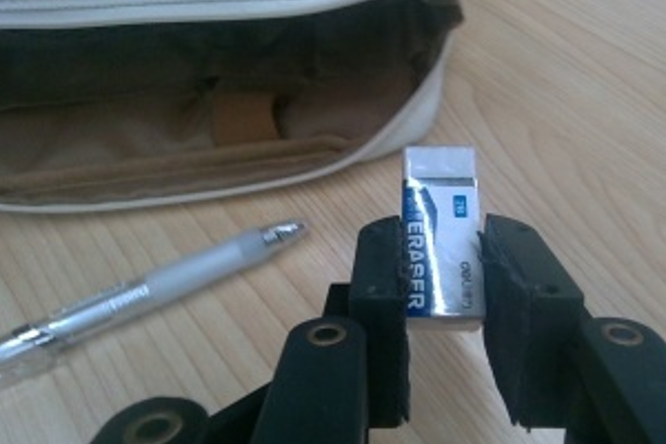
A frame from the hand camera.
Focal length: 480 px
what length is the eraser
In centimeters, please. 3.5
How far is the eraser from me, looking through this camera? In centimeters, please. 9.1
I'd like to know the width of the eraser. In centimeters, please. 1.3
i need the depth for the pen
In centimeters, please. 15.1
